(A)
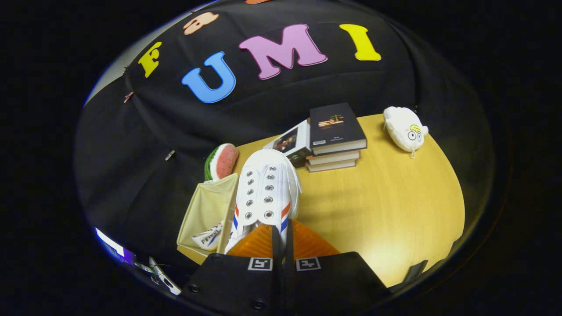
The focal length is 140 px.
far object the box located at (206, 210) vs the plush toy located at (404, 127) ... the box
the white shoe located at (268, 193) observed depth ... 0.15 m
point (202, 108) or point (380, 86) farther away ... point (202, 108)
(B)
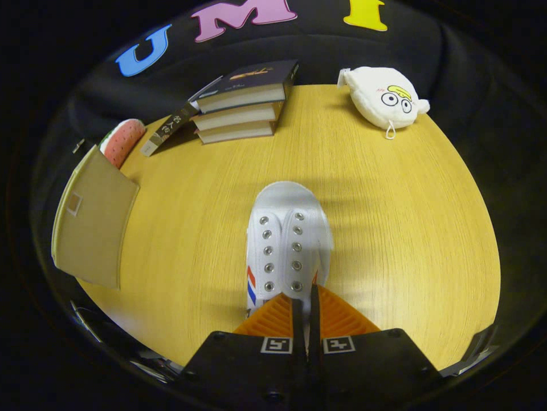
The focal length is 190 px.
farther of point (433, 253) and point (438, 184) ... point (438, 184)
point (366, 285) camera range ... 0.17 m
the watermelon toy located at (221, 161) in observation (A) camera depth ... 0.65 m
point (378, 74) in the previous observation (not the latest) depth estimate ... 0.51 m
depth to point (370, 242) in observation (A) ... 0.26 m
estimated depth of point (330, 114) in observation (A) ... 0.52 m
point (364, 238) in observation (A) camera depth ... 0.28 m
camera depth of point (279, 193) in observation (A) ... 0.15 m
